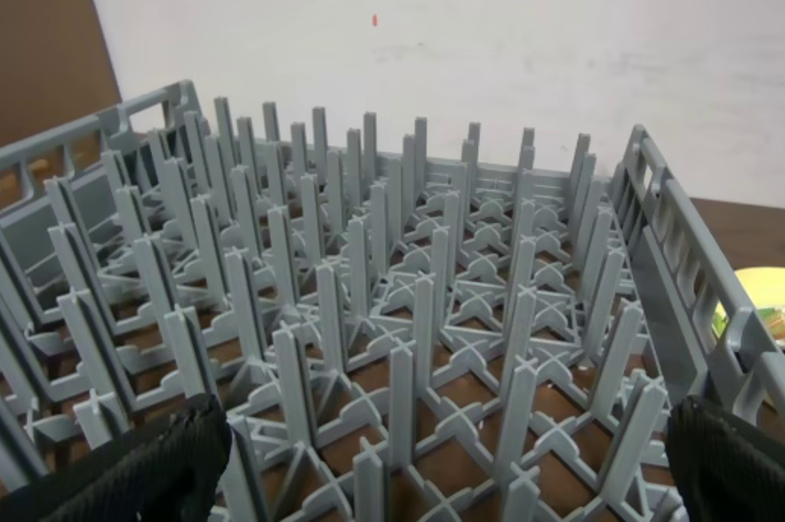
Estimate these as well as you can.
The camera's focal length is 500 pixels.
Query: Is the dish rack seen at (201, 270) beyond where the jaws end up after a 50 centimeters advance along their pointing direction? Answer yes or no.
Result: No.
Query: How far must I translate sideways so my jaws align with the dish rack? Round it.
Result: Left by 19 centimeters.
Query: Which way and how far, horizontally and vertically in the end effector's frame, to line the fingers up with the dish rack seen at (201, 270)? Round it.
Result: Left by 19 centimeters, then down by 11 centimeters.
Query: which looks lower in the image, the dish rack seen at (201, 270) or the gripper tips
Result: The gripper tips.
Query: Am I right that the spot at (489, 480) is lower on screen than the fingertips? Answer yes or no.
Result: Yes.
